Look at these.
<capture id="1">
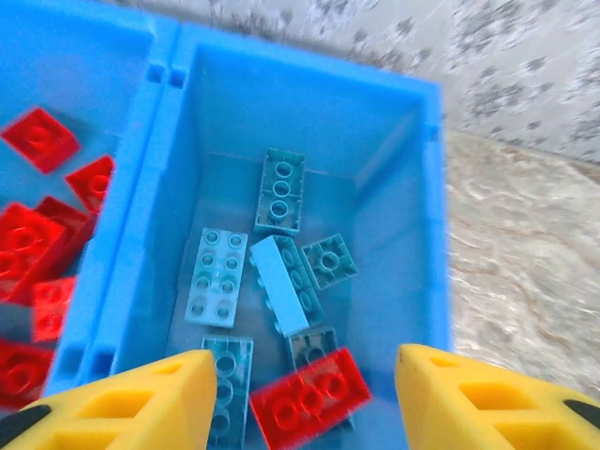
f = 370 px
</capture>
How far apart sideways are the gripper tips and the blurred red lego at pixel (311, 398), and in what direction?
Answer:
Right by 0.5 centimetres
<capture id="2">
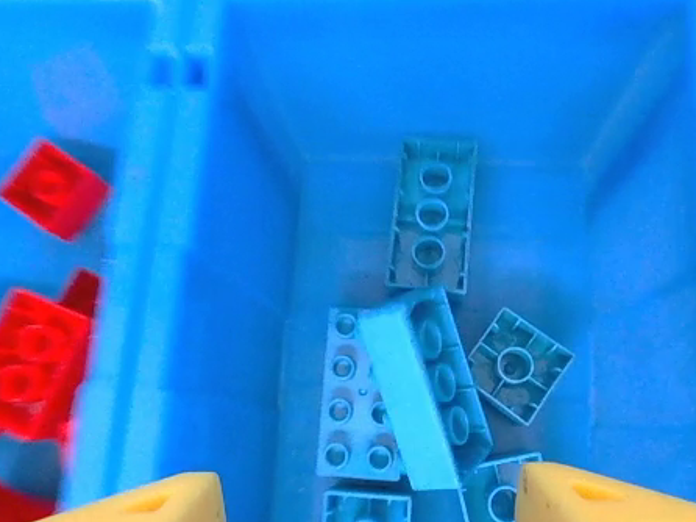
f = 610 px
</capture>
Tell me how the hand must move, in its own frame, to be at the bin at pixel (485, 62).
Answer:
Right by 4.0 centimetres / up by 4.7 centimetres / forward by 13.9 centimetres
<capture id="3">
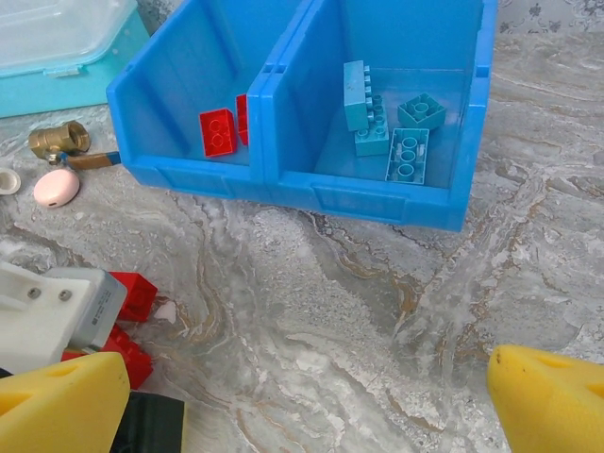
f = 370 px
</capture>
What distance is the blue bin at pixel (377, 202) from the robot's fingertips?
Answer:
Approximately 19.8 centimetres
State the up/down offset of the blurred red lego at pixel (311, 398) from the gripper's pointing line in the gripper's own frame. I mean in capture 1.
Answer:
Down by 10.9 centimetres
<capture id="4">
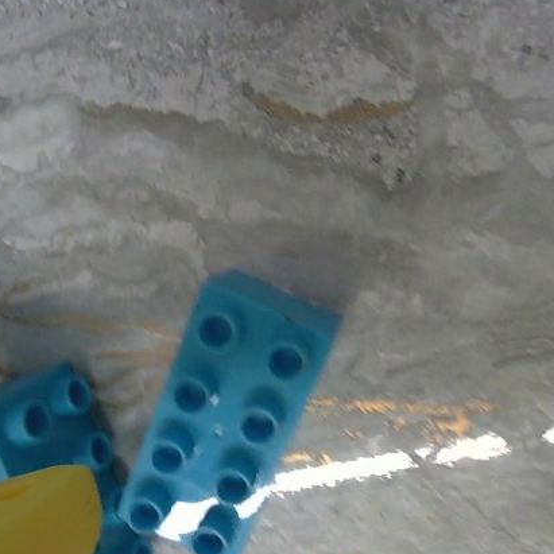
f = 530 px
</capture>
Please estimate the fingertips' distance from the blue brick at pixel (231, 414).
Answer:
Approximately 3.7 centimetres
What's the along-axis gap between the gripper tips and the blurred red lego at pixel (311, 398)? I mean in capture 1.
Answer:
Approximately 7.8 centimetres
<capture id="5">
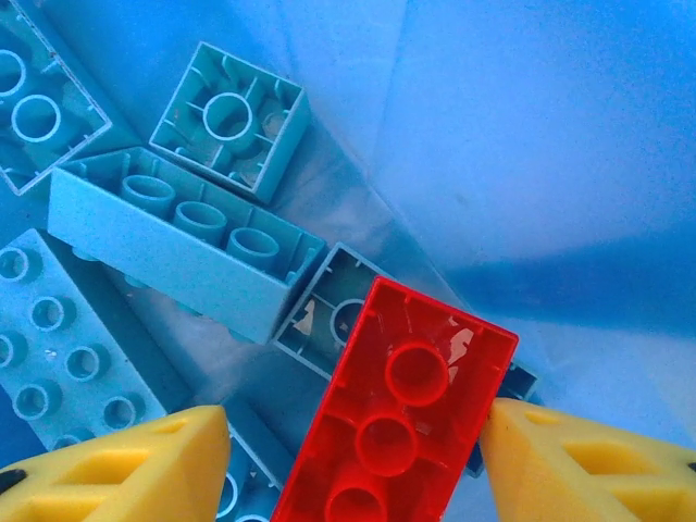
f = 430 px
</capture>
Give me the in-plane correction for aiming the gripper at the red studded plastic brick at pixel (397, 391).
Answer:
Right by 0.8 centimetres / up by 1.3 centimetres
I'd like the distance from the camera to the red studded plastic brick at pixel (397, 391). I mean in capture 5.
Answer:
Approximately 8.3 centimetres
